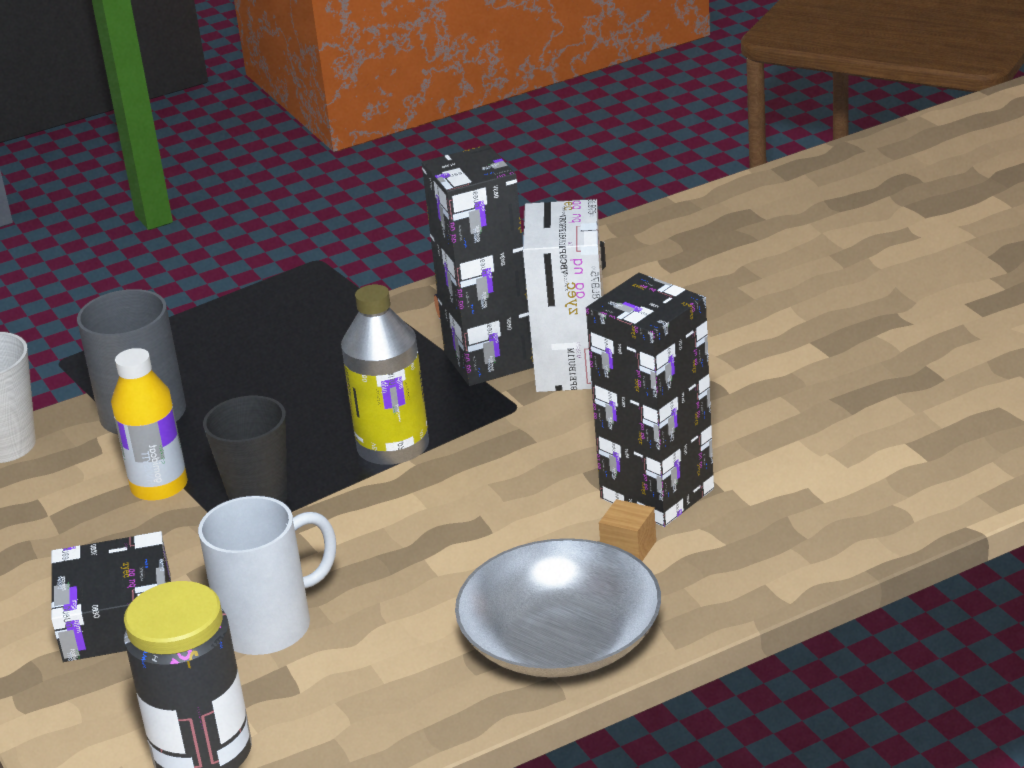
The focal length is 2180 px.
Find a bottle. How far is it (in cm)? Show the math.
Position in the image: (384, 381)
Edge pixels: (370, 285), (395, 463)
Span in pixels = sqrt((395 - 370)^2 + (463 - 285)^2) = 180 px
Physical span ≈ 17.0 cm
Depth = focal length * physical span / span in pixels = 2180 * 17.0 / 180 = 205.9 cm
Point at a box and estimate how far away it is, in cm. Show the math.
Position in the image: (561, 289)
Edge pixels: (558, 202), (571, 389)
Span in pixels = sqrt((571 - 558)^2 + (389 - 202)^2) = 187 px
Physical span ≈ 17.7 cm
Depth = focal length * physical span / span in pixels = 2180 * 17.7 / 187 = 206.3 cm
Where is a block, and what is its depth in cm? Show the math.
Position in the image: (629, 527)
Edge pixels: (605, 514), (655, 537)
Span in pixels = sqrt((655 - 605)^2 + (537 - 514)^2) = 55 px
Physical span ≈ 4.8 cm
Depth = focal length * physical span / span in pixels = 2180 * 4.8 / 55 = 190.3 cm
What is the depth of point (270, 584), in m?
1.74
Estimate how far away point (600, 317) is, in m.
1.80
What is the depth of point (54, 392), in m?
3.65
